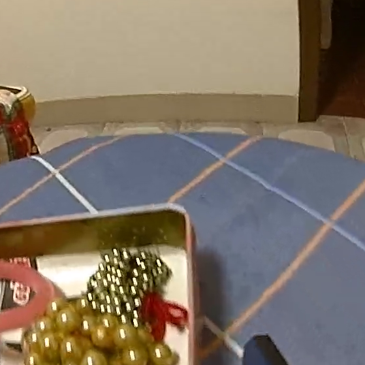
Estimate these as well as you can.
* **the table at (355, 287) depth (inches):** 7.7
* **the spot at (309, 202) z-depth (inches):** 9.5
* **camera proximity the spot at (337, 17) vs the spot at (210, 274):** spot at (210, 274)
* **the table at (355, 287) distance from the spot at (248, 206) (inches):** 3.3
